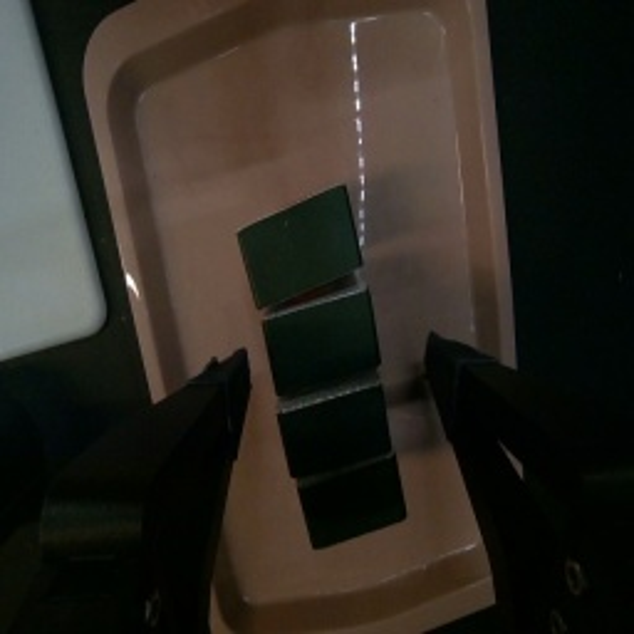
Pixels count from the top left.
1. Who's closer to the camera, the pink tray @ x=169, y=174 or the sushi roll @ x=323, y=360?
the sushi roll
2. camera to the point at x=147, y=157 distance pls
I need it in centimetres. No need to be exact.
Somewhere near 16 cm.
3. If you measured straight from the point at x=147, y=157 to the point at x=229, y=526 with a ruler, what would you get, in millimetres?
That's roughly 129 mm.
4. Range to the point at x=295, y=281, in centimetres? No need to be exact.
13 cm or so.
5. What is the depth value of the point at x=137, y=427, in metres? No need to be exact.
I'd estimate 0.09 m.
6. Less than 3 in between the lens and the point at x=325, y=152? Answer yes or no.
No.
